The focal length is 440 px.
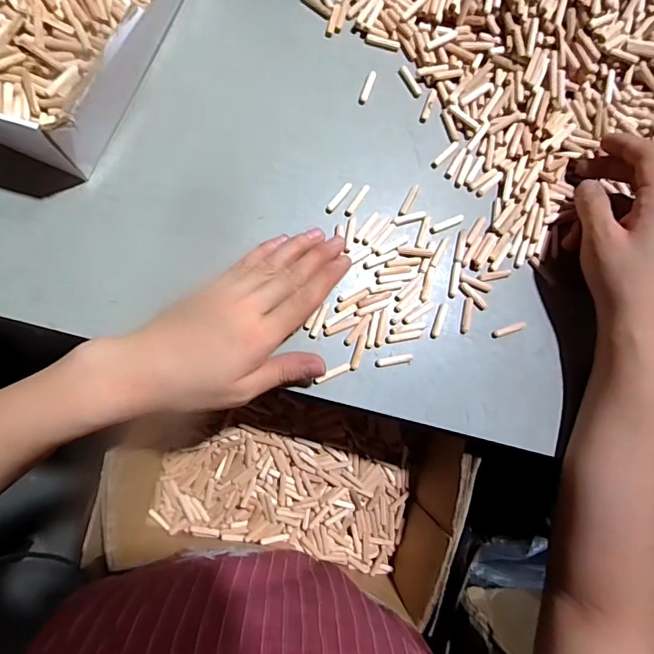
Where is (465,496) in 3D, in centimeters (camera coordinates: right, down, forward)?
(12.4, 15.2, 38.3)

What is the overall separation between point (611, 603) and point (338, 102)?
17.52 inches

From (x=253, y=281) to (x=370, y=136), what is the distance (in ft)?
0.549

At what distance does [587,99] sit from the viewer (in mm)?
374

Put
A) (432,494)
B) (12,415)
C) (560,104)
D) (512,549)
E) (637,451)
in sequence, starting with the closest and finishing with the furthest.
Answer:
(12,415), (637,451), (560,104), (432,494), (512,549)

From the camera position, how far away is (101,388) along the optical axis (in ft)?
0.912

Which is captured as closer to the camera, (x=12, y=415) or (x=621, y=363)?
(x=12, y=415)

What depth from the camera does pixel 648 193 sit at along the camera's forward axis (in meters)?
0.307

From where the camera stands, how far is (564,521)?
0.340 metres

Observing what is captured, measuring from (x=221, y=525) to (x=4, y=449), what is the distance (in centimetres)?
22.9

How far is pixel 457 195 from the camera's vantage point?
374mm

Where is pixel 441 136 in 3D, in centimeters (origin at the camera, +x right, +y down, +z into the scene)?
(9.9, -16.4, 37.8)

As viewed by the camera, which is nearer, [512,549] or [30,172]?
[30,172]

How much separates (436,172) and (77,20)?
293 millimetres

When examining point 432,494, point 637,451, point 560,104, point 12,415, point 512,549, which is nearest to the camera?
point 12,415

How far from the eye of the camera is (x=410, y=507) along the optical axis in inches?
18.28

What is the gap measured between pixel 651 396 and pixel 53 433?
15.94 inches

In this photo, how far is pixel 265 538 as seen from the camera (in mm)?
427

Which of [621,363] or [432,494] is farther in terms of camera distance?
[432,494]

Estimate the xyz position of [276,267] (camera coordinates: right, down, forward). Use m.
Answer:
(-0.037, -0.043, 0.322)

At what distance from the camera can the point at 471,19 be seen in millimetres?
375

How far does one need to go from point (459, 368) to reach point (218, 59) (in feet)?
1.055

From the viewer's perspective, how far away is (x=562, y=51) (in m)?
0.366
